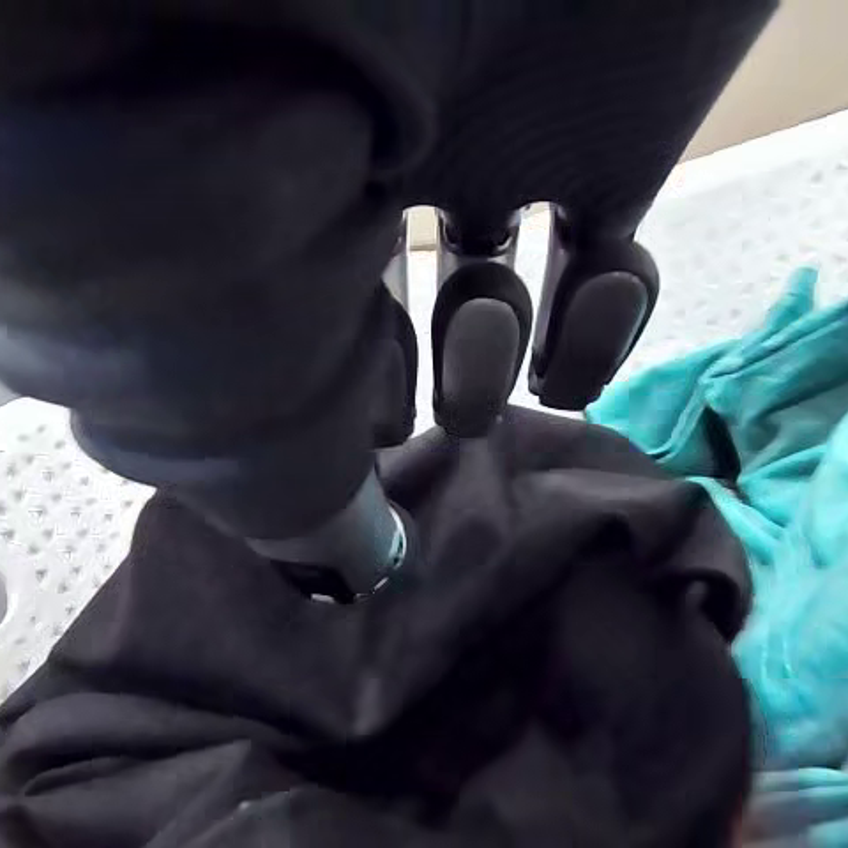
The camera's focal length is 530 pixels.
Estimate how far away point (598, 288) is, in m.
0.085
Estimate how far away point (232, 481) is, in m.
0.065
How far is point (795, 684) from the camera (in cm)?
9.8
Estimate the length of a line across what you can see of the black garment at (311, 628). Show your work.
True size: about 15.3 cm
Edges: (71, 628), (737, 628)
Size in the image = 737 - 71 = 666 px
